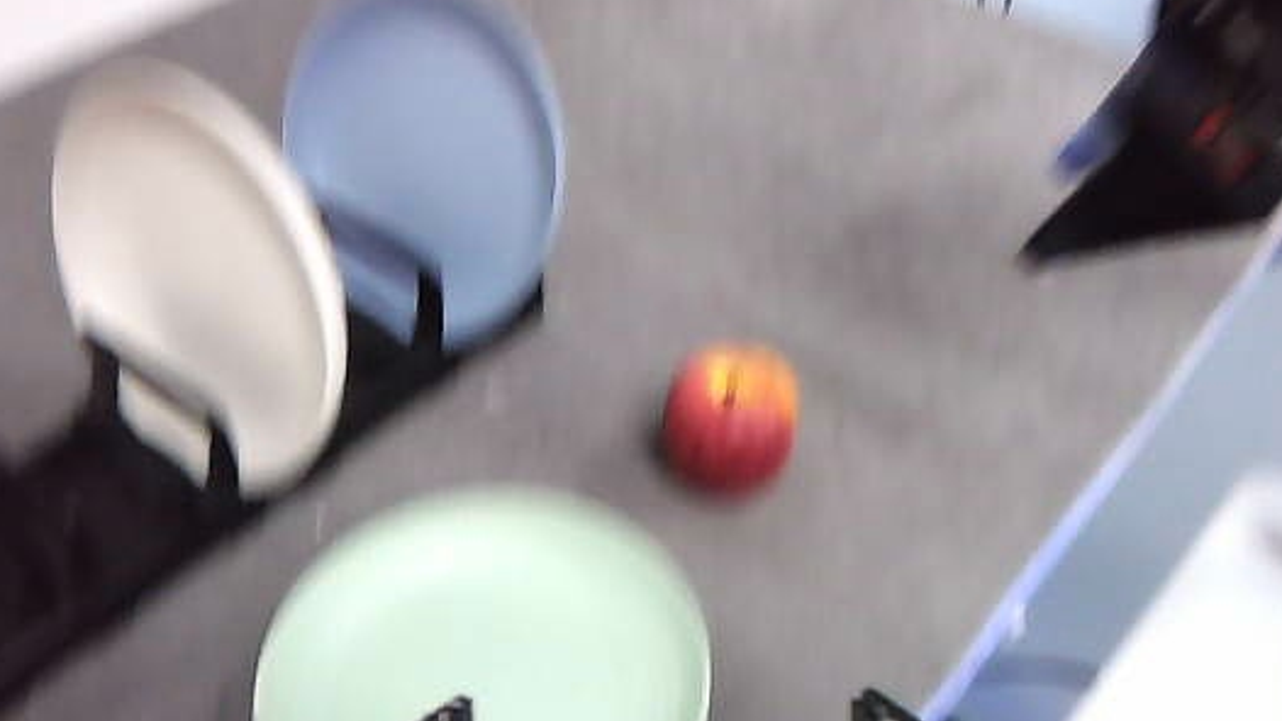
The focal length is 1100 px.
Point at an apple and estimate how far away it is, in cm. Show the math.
Pixel: (727, 417)
Edges: (667, 401), (796, 438)
Apparent size = √((796 − 667)² + (438 − 401)²) = 134 px
Real size ≈ 6.9 cm
Distance = focal length × real size ÷ apparent size = 1100 × 6.9 ÷ 134 = 56.6 cm
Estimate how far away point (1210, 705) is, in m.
0.53
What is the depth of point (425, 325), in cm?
60.8
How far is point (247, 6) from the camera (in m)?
0.87
